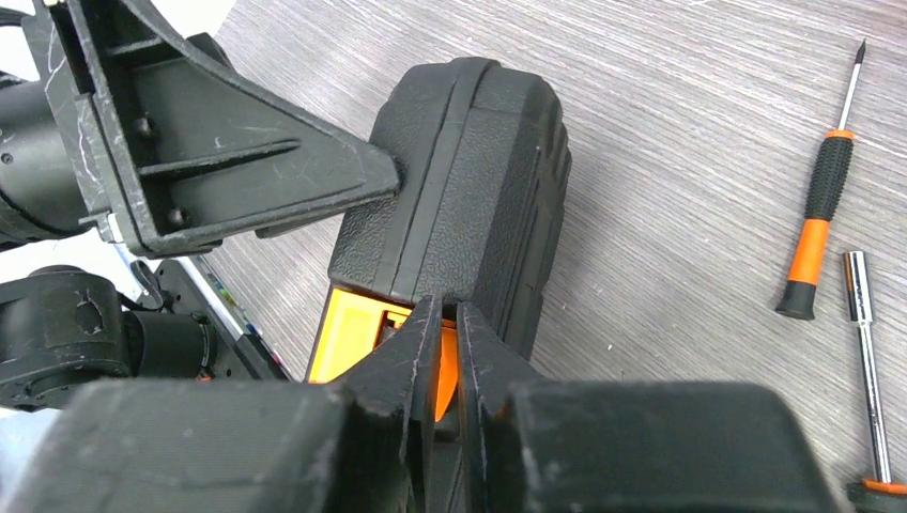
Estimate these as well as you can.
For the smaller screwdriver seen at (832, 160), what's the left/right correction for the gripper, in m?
0.186 m right.

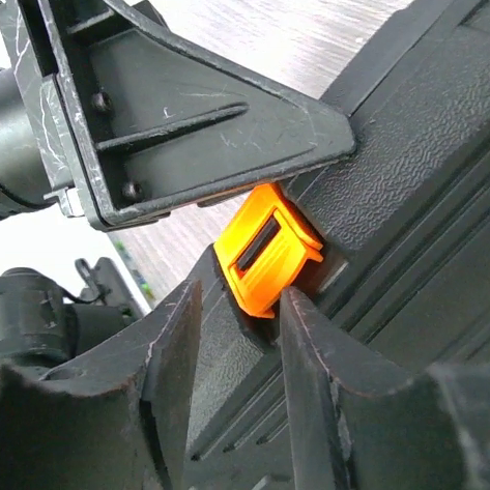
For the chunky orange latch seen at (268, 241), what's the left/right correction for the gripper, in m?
0.010 m right.

